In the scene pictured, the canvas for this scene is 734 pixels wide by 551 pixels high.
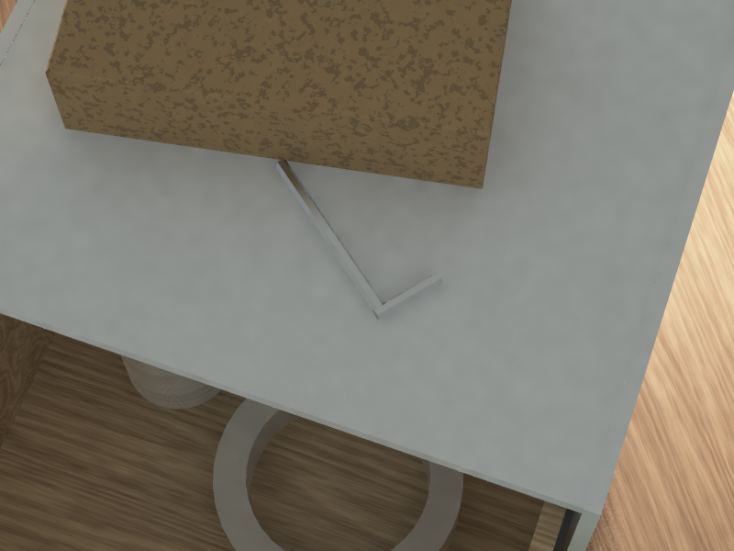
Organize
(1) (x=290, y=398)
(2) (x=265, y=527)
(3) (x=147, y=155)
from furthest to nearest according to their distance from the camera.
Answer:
(2) (x=265, y=527), (3) (x=147, y=155), (1) (x=290, y=398)

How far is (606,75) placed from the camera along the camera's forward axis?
0.60 meters

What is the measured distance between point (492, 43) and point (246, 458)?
21.3 cm

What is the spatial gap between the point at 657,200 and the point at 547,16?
0.09 meters

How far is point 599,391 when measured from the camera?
0.55 meters

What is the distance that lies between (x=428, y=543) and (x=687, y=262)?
0.64 meters

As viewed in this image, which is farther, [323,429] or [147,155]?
[323,429]

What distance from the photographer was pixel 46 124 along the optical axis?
0.59 meters

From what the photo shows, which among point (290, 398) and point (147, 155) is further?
point (147, 155)

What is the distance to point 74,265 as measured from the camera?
1.868ft

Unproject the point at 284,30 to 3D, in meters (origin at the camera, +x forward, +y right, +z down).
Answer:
(0.561, -0.028, -0.085)

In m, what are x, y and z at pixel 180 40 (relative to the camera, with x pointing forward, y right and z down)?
(0.559, -0.064, -0.081)

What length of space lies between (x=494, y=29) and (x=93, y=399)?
26.0cm

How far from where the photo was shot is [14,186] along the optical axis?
22.93 inches

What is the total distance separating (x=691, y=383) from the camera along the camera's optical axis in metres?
1.20

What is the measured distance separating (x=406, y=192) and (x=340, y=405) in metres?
0.08

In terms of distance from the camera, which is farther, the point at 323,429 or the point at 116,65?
the point at 323,429

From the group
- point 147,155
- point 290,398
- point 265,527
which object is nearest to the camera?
point 290,398

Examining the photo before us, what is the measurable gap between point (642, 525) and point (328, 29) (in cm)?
68.6

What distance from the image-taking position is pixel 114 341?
21.95 inches

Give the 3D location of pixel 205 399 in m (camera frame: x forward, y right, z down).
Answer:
(0.703, -0.070, 0.054)

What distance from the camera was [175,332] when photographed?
21.99 inches

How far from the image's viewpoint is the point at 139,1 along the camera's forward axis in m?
0.57
